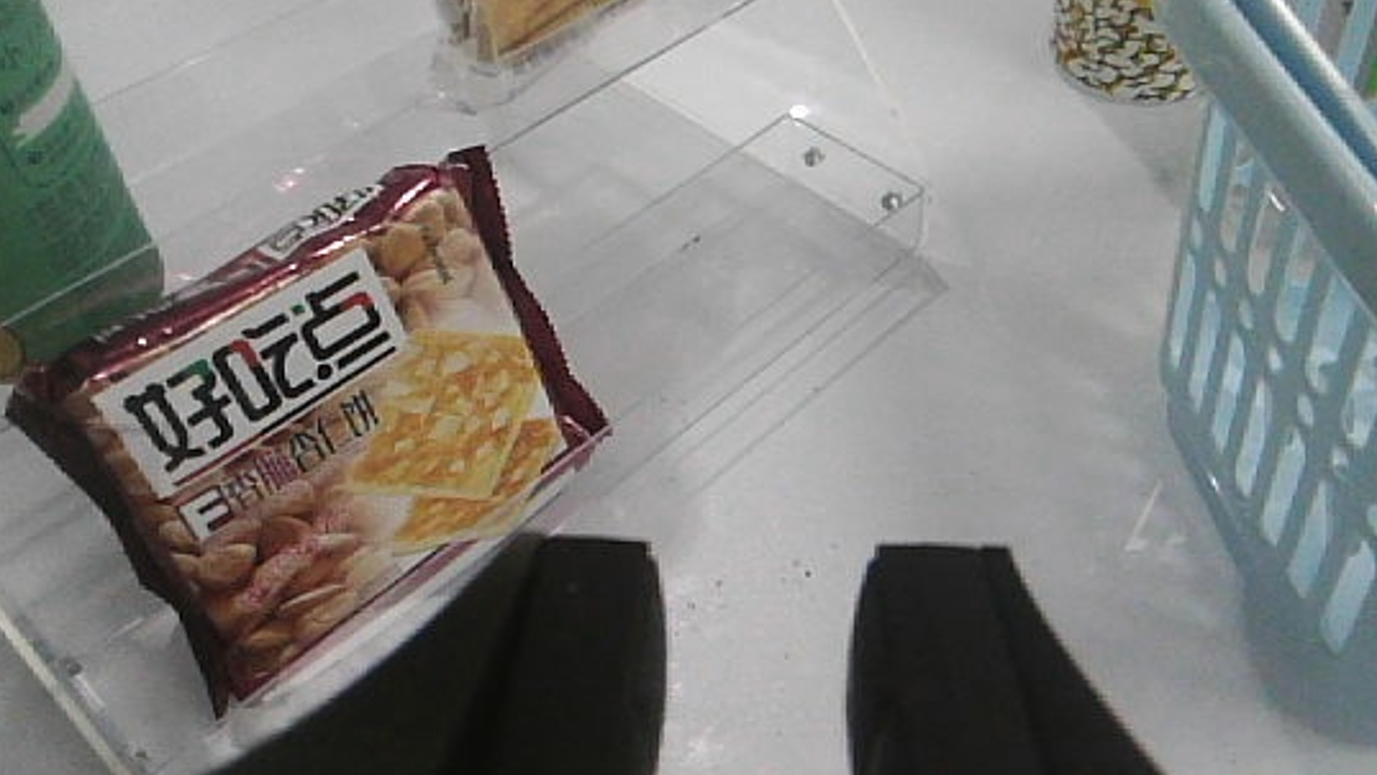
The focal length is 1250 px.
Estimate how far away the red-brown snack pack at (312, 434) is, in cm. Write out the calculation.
Physical span: about 13.9 cm
Endpoints: (123, 542), (540, 305)
Span in the image = sqrt((540 - 123)^2 + (542 - 305)^2) = 480 px
Depth = focal length * physical span / span in the image = 1250 * 13.9 / 480 = 36.2 cm
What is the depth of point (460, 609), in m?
0.101
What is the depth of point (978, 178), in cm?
57.2
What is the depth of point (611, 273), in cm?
53.3
